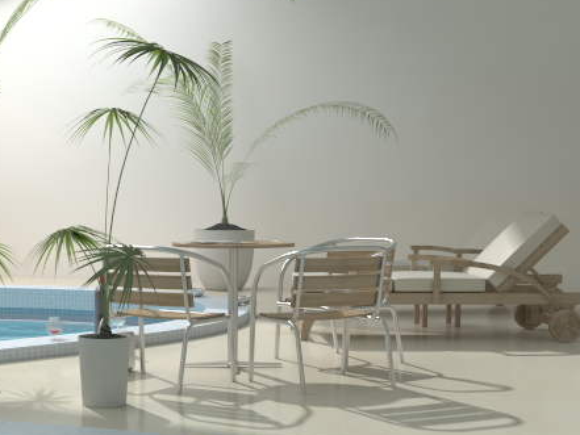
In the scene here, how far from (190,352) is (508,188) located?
616 centimetres

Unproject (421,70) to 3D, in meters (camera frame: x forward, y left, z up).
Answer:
(12.87, -1.38, 1.56)

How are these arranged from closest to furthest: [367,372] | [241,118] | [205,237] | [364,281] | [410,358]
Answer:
[364,281] → [367,372] → [410,358] → [205,237] → [241,118]

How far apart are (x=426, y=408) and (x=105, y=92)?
917cm

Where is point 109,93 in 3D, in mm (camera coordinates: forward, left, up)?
(13875, 2144, 1476)

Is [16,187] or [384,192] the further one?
[16,187]

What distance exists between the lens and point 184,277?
583 centimetres

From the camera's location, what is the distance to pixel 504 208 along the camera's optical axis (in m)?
12.7

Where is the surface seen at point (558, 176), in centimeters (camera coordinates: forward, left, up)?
(1250, -273, 40)

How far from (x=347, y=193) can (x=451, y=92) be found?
1529mm

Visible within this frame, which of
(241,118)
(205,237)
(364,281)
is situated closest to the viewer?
(364,281)

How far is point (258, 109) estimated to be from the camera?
13378mm

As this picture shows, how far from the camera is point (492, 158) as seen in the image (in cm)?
1268

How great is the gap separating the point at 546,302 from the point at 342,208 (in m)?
5.11

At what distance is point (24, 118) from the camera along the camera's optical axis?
14.2 m

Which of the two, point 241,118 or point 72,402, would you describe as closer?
point 72,402

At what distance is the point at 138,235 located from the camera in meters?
13.8

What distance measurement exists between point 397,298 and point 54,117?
23.6ft

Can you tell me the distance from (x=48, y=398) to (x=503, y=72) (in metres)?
8.22

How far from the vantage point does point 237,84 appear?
44.1ft

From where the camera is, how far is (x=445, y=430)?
195 inches

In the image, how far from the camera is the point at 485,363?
23.1ft

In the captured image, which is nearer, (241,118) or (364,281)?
(364,281)
